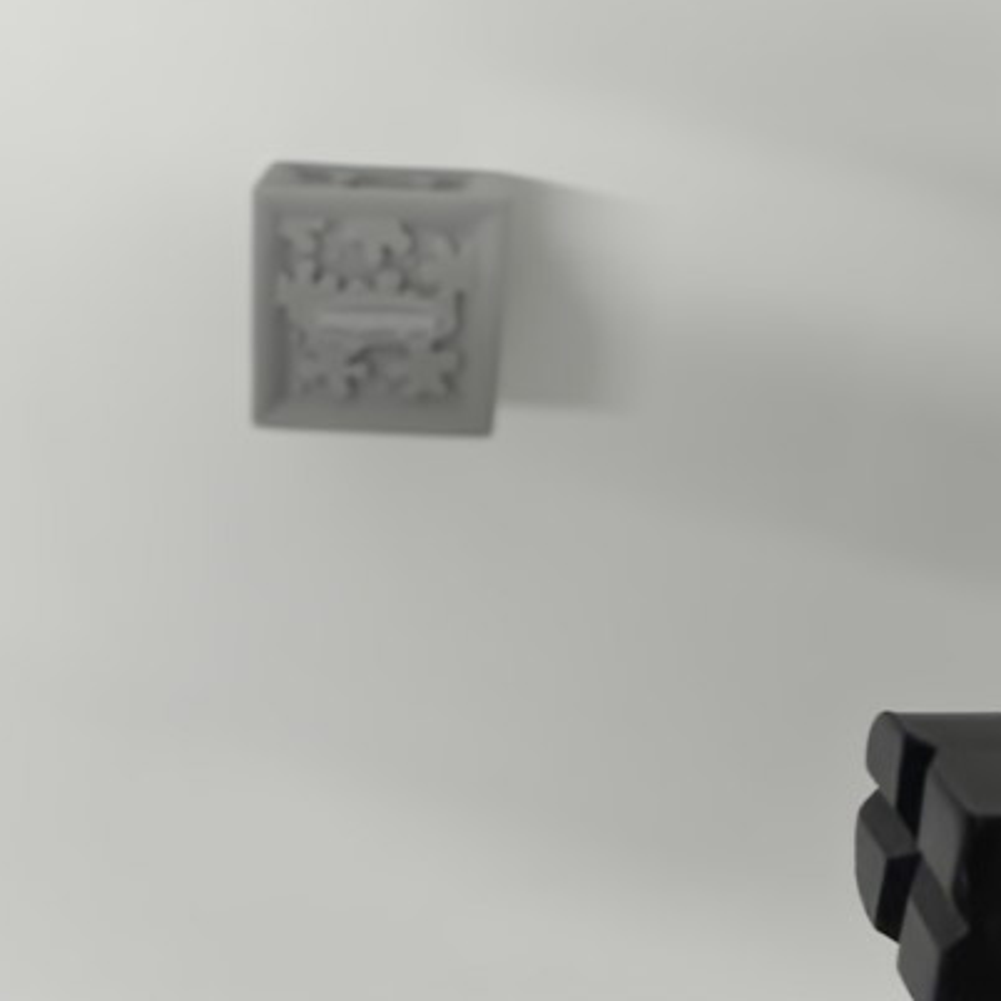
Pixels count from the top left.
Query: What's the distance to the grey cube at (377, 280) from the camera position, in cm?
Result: 27.2 cm.
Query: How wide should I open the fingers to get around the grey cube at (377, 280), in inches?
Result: 2.1 in.
